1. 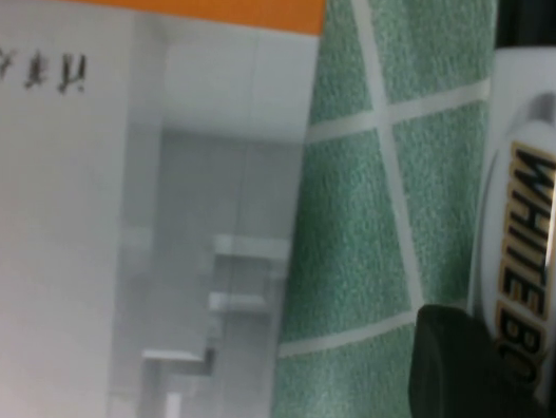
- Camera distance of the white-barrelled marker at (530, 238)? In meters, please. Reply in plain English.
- The distance between the lens and the white-barrelled marker at (530, 238) is 0.100m.
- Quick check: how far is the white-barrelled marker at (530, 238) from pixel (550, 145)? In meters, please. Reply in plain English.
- The real-world distance between the white-barrelled marker at (530, 238) and pixel (550, 145) is approximately 0.015m.
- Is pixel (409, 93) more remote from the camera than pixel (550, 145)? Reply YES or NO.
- YES.
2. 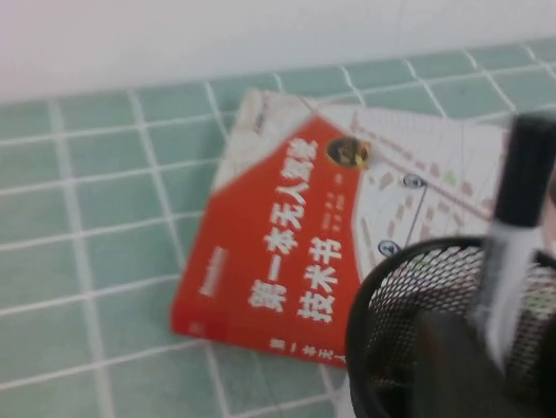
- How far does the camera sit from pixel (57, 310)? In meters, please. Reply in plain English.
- Looking through the camera, pixel (57, 310) is about 0.343m away.
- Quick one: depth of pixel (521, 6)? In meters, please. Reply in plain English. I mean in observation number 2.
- The z-distance from the camera to pixel (521, 6) is 0.538m.
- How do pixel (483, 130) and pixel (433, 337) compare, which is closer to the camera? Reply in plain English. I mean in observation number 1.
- Of the two, pixel (483, 130) and pixel (433, 337), the one nearest the camera is pixel (433, 337).
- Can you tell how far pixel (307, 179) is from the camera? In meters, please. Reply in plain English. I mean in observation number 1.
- Pixel (307, 179) is at a depth of 0.140m.
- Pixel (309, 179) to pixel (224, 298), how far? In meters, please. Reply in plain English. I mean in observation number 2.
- A straight line from pixel (309, 179) to pixel (224, 298) would be 0.108m long.
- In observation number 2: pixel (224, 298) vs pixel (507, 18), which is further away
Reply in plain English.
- Comparing how far pixel (224, 298) and pixel (507, 18) are from the camera, the farther is pixel (507, 18).
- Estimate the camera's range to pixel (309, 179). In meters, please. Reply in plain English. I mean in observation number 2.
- The distance from the camera to pixel (309, 179) is 0.407m.
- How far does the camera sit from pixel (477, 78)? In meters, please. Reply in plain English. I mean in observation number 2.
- The range from the camera to pixel (477, 78) is 0.525m.
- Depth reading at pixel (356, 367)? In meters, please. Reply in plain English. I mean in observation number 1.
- Along the camera's viewing axis, pixel (356, 367) is 0.149m out.
